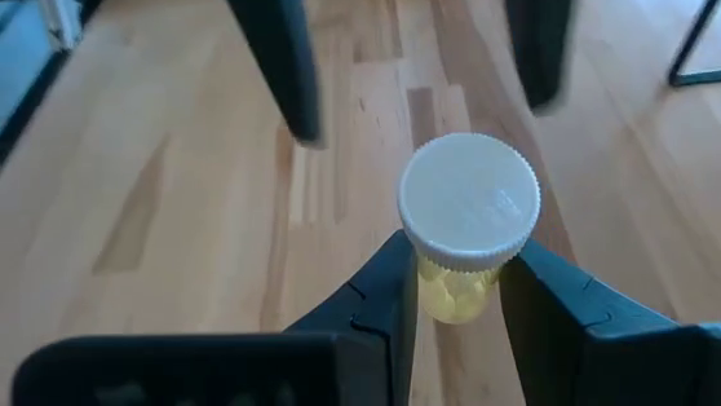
Edge to edge, the white cap at [468, 188] spans 2.4cm.
